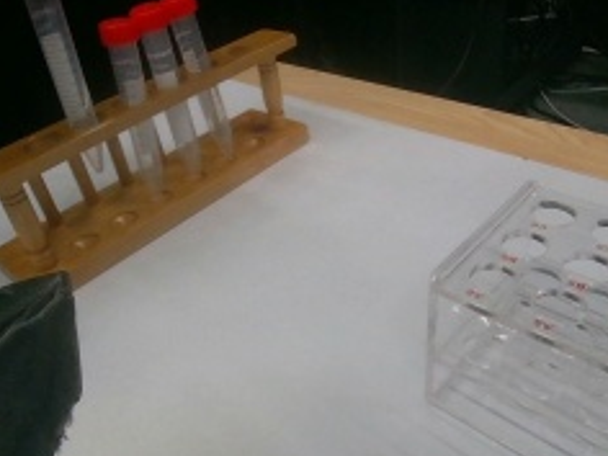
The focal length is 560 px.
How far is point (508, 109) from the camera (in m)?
1.647
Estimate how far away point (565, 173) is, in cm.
36.6
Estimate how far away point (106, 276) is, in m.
0.350
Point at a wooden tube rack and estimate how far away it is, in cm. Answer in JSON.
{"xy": [76, 240], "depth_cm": 36.0}
